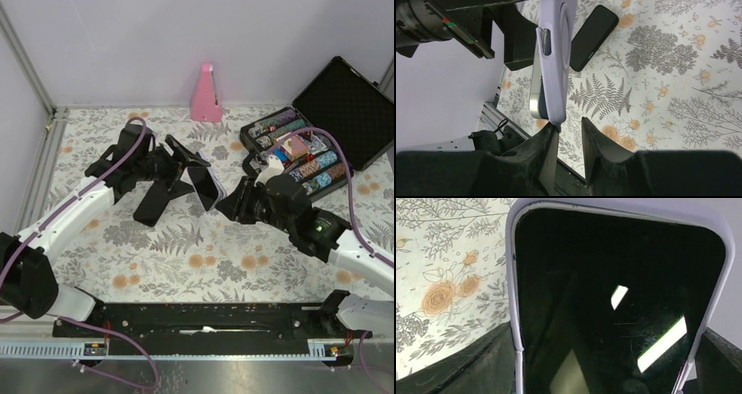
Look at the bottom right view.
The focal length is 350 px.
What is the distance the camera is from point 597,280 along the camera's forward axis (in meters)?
0.118

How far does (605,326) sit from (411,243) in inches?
10.16

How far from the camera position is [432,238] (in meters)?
0.345

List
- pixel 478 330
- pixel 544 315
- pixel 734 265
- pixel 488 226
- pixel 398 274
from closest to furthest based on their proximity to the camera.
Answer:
pixel 544 315 → pixel 398 274 → pixel 488 226 → pixel 478 330 → pixel 734 265

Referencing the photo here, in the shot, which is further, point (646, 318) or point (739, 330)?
point (739, 330)

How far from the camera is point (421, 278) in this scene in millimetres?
360

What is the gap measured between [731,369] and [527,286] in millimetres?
70

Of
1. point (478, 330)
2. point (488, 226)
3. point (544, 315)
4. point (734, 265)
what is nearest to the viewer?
point (544, 315)

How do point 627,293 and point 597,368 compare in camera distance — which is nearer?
point 627,293

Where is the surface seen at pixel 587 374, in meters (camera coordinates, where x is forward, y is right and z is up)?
(0.145, 0.008, -0.032)

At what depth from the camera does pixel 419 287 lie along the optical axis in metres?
0.363

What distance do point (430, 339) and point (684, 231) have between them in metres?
0.373

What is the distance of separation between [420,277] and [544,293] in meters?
0.271

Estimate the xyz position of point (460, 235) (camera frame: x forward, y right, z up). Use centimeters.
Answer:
(37.3, -11.0, 6.2)

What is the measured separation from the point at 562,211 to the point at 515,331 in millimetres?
48

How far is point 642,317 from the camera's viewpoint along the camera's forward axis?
0.125 metres

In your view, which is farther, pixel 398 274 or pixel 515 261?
pixel 398 274

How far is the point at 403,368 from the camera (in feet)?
1.326

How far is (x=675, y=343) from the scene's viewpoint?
131 mm

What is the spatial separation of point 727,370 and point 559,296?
0.060 m

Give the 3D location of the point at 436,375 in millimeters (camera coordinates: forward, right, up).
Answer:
(90, -32, -19)

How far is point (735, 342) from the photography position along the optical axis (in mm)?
719

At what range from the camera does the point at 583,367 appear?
0.143 metres
